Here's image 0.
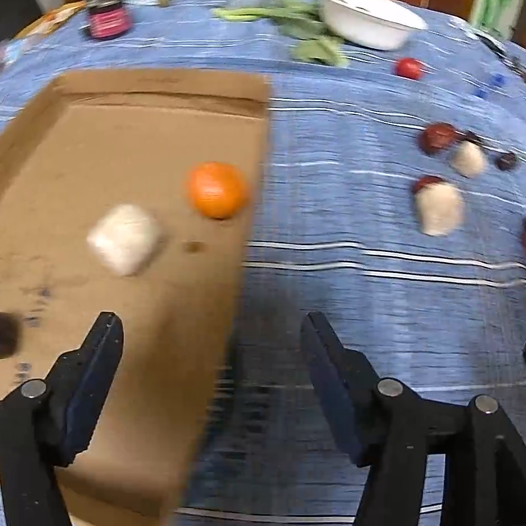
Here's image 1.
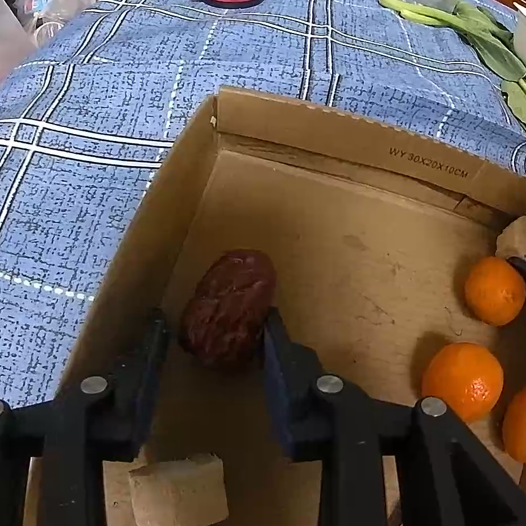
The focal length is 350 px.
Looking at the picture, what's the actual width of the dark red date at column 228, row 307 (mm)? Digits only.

26

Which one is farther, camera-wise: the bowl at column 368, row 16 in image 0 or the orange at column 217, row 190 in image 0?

bowl

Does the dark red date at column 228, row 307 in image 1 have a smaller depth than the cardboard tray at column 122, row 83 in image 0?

Yes.

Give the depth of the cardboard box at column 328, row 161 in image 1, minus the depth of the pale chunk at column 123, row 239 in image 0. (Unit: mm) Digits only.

-27

